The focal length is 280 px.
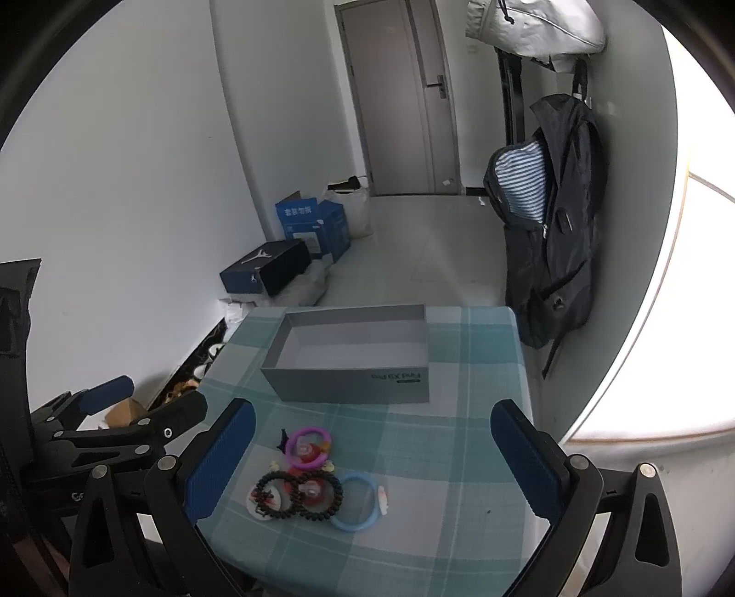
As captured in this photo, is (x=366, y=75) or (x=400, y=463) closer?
(x=400, y=463)

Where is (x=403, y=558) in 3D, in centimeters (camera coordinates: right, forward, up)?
(2.4, 17.5, -20.4)

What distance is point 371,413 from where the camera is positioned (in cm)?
30.1

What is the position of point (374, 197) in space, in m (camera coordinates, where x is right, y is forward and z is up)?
(-0.007, 2.467, 1.127)

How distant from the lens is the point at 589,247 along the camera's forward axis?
0.356m

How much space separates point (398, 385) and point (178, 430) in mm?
211

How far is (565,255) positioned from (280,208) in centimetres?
137.6

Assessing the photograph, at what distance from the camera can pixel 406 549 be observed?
0.181 meters

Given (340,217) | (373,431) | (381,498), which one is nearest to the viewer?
(381,498)

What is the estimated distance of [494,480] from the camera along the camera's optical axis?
0.215m

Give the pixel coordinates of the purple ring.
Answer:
[307,446]

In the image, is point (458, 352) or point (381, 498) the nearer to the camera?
point (381, 498)

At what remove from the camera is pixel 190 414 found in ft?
0.402

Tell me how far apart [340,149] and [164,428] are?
2.403m

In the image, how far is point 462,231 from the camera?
1638mm

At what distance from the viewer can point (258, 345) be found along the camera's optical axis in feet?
1.371

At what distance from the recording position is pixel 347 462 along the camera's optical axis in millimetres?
259

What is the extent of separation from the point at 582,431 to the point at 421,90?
8.127 ft
